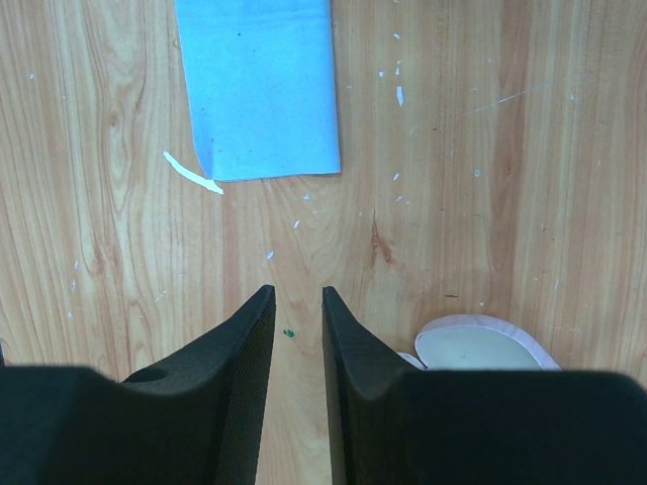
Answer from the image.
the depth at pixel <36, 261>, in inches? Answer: 8.6 in
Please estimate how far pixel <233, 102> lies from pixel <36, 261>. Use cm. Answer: 12.9 cm
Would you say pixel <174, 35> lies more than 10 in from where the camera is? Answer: nope
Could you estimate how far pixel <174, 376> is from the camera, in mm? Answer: 74 mm
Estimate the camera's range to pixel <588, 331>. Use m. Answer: 0.238 m
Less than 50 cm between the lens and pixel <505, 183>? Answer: yep
